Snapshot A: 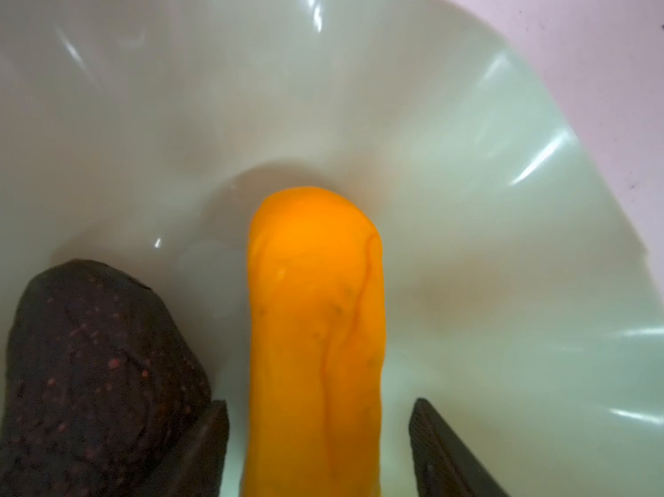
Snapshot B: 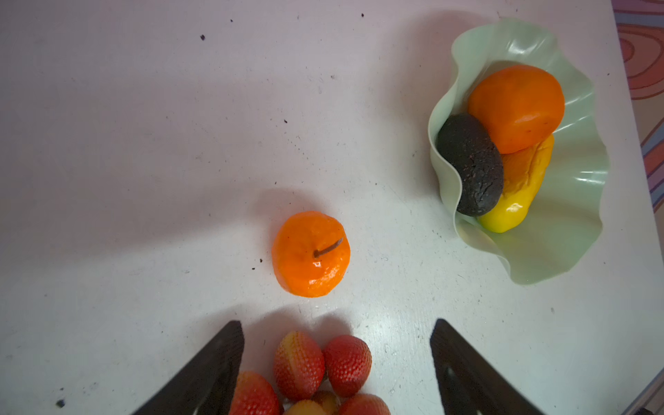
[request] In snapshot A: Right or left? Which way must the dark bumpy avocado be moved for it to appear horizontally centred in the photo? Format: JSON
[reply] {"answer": "right"}
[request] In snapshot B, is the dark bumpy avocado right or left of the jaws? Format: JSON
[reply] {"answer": "right"}
